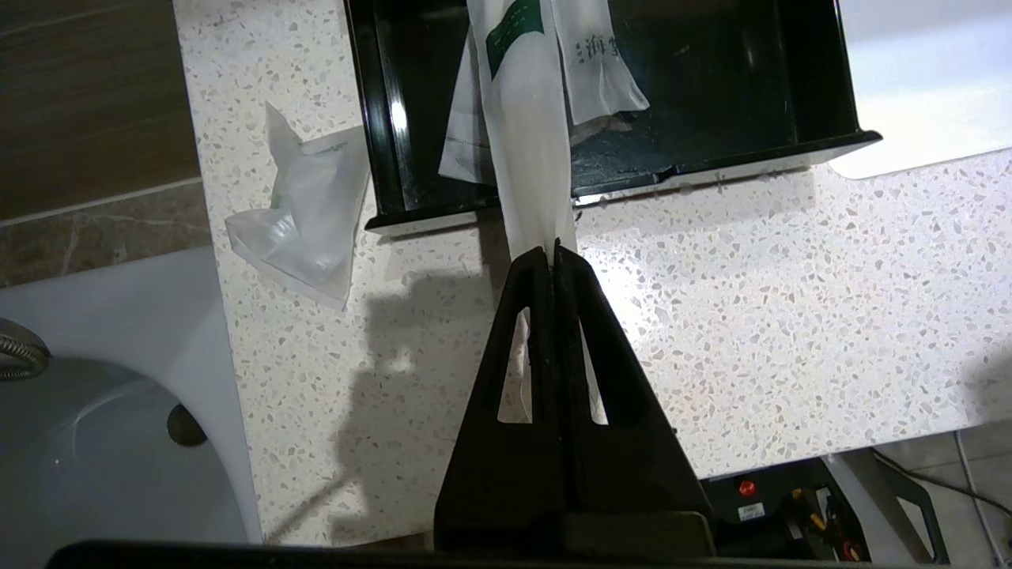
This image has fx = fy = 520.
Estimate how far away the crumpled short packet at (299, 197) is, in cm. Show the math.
Physical span ≈ 7.2 cm
Opposite edges: (280, 284), (313, 139)
Span in pixels = sqrt((313 - 280)^2 + (284 - 139)^2) = 149 px
Distance = focal length * physical span / span in pixels = 520 * 7.2 / 149 = 25.1 cm
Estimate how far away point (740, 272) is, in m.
0.255
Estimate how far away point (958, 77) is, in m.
0.255
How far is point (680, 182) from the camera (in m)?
0.236
